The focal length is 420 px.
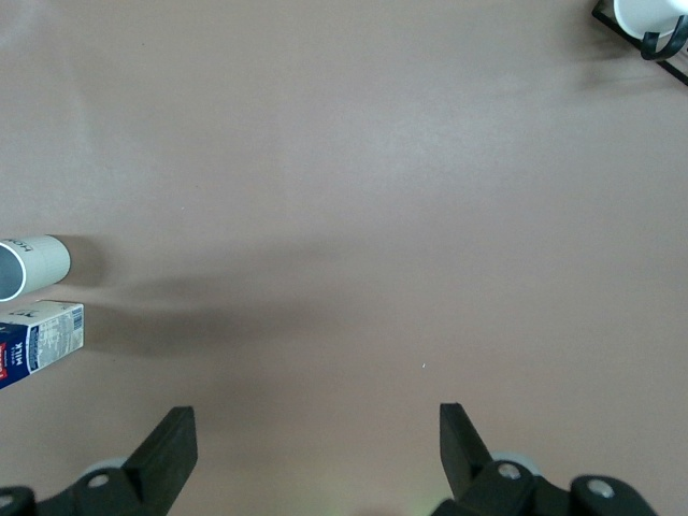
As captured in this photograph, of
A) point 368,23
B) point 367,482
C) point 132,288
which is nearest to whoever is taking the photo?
point 368,23

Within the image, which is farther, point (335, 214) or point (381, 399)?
point (381, 399)

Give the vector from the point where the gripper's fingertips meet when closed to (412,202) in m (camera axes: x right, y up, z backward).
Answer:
(0.106, 0.143, -0.442)

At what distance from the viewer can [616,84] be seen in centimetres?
56.7

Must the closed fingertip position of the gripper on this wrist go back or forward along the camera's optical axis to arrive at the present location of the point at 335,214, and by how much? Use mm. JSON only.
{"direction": "forward", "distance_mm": 449}

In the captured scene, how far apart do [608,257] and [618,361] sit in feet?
0.548

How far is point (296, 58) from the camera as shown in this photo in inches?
22.67

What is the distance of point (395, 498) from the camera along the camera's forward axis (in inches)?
27.27

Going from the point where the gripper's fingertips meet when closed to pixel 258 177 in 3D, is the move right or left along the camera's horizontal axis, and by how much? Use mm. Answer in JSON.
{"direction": "left", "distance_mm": 118}

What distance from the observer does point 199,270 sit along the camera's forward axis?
63.5cm

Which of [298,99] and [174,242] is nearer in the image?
[298,99]

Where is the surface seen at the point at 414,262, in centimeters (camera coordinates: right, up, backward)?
(10.1, -0.5, -62.1)

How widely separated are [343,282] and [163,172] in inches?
12.23

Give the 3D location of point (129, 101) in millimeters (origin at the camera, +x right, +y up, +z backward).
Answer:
(-312, 228, -593)

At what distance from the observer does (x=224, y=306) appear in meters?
0.644

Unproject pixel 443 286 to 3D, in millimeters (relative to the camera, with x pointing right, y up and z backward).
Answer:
(145, -40, -626)

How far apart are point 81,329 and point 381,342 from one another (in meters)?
0.471

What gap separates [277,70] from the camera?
579mm

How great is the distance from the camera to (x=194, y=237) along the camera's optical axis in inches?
24.63

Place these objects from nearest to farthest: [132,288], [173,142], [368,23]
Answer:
[368,23] → [173,142] → [132,288]

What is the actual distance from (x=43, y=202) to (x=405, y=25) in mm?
591

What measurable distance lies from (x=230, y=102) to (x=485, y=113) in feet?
1.181

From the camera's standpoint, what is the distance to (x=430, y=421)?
0.666 m

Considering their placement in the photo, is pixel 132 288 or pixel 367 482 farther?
pixel 367 482

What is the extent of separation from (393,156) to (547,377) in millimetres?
417

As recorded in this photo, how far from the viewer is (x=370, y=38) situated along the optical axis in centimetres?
56.8

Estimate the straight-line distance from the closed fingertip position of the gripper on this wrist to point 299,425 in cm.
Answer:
55.6
